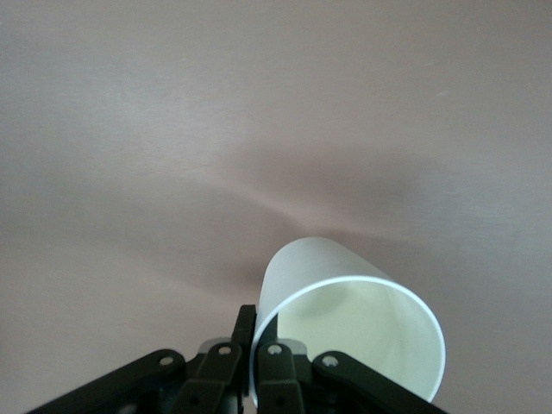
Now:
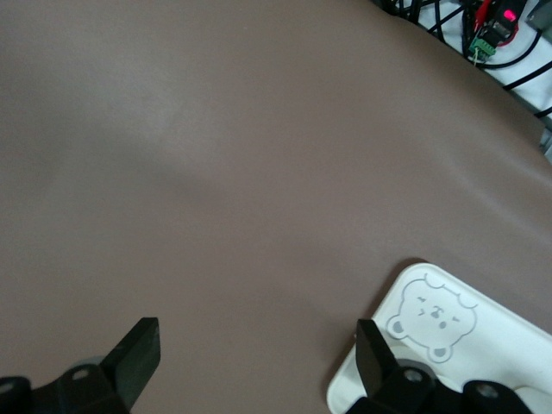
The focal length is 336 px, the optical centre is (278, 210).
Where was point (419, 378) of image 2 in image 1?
on the gripper
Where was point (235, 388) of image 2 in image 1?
out of view
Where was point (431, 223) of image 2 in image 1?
out of view
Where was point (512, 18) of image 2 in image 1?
out of view
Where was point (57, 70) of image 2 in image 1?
[164, 241]
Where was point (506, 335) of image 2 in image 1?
out of view
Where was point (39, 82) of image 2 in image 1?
[143, 265]
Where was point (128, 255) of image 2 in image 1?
out of view
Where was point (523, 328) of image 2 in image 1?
out of view
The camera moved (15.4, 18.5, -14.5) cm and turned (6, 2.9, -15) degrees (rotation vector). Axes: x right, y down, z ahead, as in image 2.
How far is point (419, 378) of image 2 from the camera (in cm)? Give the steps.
Match in image 1: it moves with the camera, so can't triangulate
Depth by eye ≈ 10.3 cm
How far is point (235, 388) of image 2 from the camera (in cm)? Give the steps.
Match in image 1: out of view, so can't triangulate
Depth by eye ≈ 41.0 cm
